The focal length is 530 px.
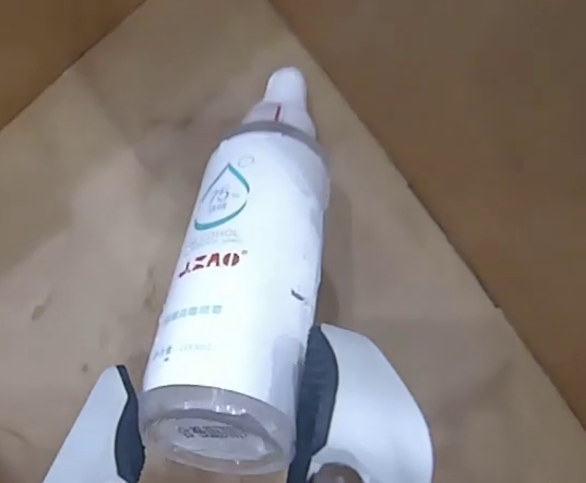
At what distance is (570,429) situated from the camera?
0.676ft

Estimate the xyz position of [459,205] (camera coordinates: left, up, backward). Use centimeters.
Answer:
(-5.0, 1.0, -17.2)

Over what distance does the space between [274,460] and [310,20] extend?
13.7 cm

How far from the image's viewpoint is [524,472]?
0.20 meters

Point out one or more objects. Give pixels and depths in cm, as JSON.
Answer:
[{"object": "white spray bottle", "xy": [243, 252], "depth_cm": 12.1}]

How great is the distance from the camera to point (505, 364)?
0.20 metres

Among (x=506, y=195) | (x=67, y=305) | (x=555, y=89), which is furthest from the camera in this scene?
(x=67, y=305)

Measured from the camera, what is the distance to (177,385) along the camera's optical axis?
0.10 metres

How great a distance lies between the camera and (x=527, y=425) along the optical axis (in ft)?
0.67

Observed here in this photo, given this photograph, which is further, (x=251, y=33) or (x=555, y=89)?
(x=251, y=33)

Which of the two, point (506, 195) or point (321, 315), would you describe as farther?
point (321, 315)

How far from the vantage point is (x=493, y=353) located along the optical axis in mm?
205

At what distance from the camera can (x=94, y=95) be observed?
0.20 metres

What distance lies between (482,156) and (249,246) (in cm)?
6.4

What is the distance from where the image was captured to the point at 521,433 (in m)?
0.20

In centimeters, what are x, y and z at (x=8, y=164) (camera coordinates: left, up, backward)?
(10.7, 2.9, -19.6)

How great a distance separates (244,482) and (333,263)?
9.2 centimetres

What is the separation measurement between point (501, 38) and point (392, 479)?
0.271ft
